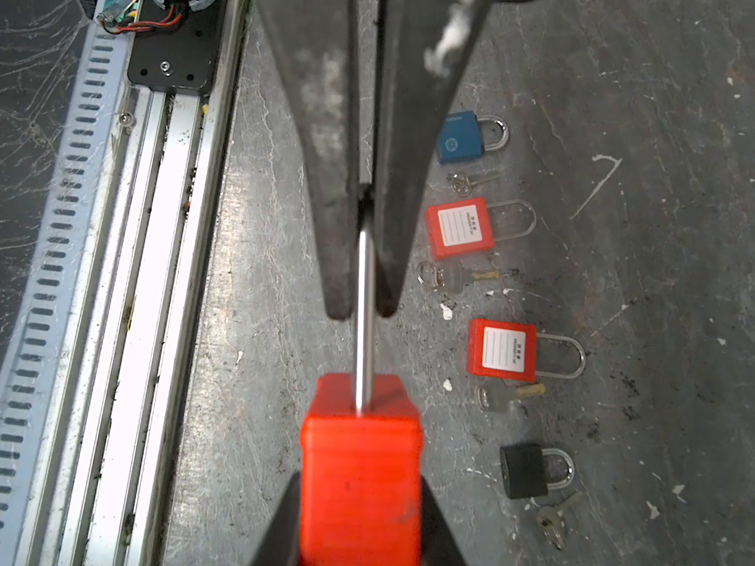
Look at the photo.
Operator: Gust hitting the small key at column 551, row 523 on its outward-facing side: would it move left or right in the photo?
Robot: left
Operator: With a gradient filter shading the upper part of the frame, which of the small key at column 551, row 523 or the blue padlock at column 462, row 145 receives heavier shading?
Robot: the blue padlock
